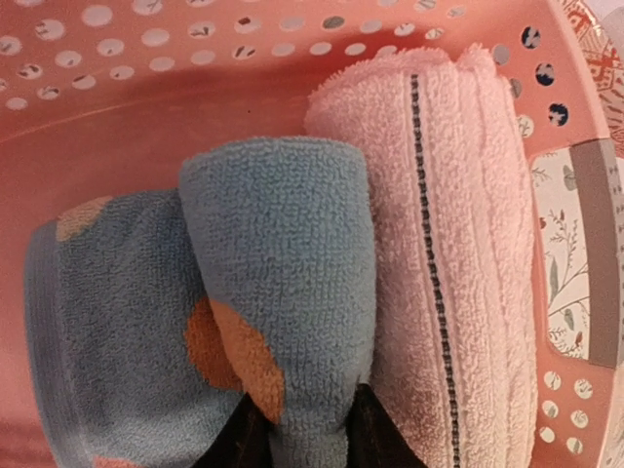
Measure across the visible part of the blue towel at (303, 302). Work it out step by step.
Physical span ≈ 4.0 cm
Opposite edges: (214, 313), (374, 294)
Apparent span = √((374 − 214)² + (313 − 294)²) = 161 px
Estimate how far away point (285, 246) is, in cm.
7.1
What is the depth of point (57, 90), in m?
0.093
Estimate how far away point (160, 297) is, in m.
0.093
